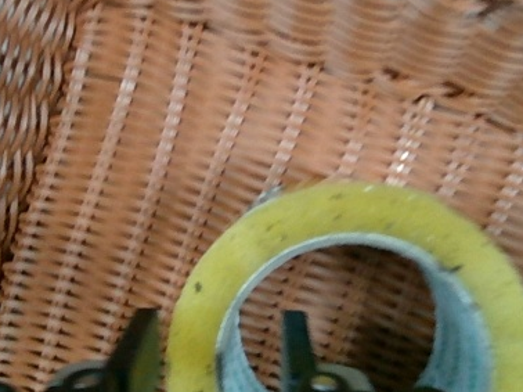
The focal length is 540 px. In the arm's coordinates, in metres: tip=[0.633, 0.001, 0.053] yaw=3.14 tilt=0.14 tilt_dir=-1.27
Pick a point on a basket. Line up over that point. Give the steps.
Basket: at (141, 32)
Where the gripper would land: (218, 360)
Error right in the image ≈ -0.033 m
Error up in the image ≈ 0.115 m
Image right, in the arm's axes = (cos(yaw), sin(yaw)) = (cos(3.14), sin(3.14)) = (-1.000, 0.002)
Image up, in the arm's axes = (-sin(yaw), cos(yaw)) = (-0.002, -1.000)
Move = error right · image right + error up · image up = -0.033 · (-1.000, 0.002) + 0.115 · (-0.002, -1.000) = (0.033, -0.115) m
Target = tip + move = (0.633, 0.001) + (0.033, -0.115) = (0.666, -0.114) m
Length of the move = √(0.033² + (-0.115)²) = 0.120 m
Lined up already (within 0.02 m)? 0.120 ≥ 0.02, so no
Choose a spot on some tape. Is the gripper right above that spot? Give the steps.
Tape: at (489, 351)
Where the gripper would land: (218, 360)
Error right in the image ≈ 0.081 m
Error up in the image ≈ 0.003 m
Image right, in the arm's axes = (cos(yaw), sin(yaw)) = (cos(3.14), sin(3.14)) = (-1.000, 0.002)
Image up, in the arm's axes = (-sin(yaw), cos(yaw)) = (-0.002, -1.000)
Move = error right · image right + error up · image up = 0.081 · (-1.000, 0.002) + 0.003 · (-0.002, -1.000) = (-0.081, -0.003) m
Target = tip + move = (0.633, 0.001) + (-0.081, -0.003) = (0.552, -0.002) m
Length of the move = √((-0.081)² + (-0.003)²) = 0.081 m
Lined up (within 0.02 m)? 0.081 ≥ 0.02, so no
